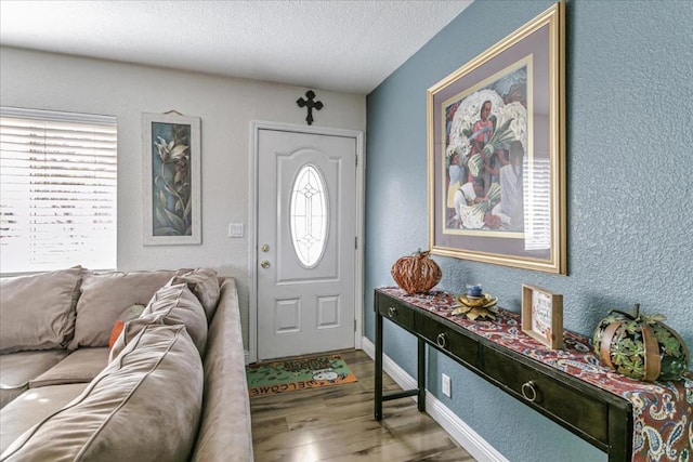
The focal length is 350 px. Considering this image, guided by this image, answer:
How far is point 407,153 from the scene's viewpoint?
2.54m

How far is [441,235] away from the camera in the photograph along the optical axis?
83.7 inches

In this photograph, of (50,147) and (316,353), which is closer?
(50,147)

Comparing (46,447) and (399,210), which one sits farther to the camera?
(399,210)

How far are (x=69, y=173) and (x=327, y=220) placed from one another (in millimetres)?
1973

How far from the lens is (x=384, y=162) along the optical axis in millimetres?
2895

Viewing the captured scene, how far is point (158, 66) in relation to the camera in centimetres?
268

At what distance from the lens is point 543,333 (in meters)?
1.19

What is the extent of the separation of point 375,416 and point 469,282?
104 centimetres

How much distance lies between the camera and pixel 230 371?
105cm

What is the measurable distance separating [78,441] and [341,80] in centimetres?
288

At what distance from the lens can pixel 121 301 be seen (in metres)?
2.15

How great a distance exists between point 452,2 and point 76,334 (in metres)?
2.84

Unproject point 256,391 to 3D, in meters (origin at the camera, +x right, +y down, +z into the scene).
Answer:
(-0.66, 1.16, 2.53)

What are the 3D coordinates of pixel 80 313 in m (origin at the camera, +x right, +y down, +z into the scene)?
(-1.59, 0.49, 2.10)

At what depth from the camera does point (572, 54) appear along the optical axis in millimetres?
1345

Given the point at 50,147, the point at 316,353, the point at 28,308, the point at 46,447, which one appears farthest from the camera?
the point at 316,353

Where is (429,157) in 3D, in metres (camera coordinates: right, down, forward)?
(0.53, -0.47, 2.21)

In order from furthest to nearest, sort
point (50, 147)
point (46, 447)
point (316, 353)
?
point (316, 353), point (50, 147), point (46, 447)

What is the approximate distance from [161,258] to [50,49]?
162cm

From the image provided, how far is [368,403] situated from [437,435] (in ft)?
1.69

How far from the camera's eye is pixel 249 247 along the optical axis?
296cm

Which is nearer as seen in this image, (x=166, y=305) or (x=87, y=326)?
(x=166, y=305)
